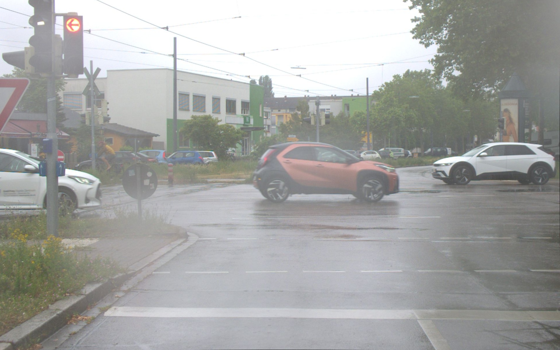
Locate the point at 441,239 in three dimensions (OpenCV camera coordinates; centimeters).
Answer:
(266, 110, 1626)

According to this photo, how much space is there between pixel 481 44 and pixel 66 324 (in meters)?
47.7

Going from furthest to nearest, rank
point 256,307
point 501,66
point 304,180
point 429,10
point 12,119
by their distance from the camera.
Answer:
point 429,10 → point 501,66 → point 304,180 → point 256,307 → point 12,119

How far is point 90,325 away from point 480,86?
54.4 metres

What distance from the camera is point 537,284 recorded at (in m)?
11.1

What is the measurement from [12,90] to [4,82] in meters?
0.10

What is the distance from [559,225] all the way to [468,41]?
3621 centimetres

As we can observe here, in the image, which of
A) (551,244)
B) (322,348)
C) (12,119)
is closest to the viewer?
(322,348)

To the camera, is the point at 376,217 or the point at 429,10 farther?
the point at 429,10

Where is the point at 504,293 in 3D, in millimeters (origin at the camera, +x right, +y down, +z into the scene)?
(2429, 1306, 10733)

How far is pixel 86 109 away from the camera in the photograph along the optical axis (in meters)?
9.00

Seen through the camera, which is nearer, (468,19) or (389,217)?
(389,217)

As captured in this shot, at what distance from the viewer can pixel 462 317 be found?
29.5 ft

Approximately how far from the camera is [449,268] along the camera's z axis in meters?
12.5

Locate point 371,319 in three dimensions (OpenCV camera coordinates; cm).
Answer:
(82, 130, 884)

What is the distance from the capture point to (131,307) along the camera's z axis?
9.16 m

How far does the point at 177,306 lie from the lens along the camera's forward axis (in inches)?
359

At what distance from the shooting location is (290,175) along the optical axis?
992 inches

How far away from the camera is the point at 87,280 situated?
954 cm

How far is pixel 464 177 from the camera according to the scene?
37.4m

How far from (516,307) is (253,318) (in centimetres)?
261

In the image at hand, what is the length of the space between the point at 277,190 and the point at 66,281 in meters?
15.9

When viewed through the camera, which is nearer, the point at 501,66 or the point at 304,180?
the point at 304,180
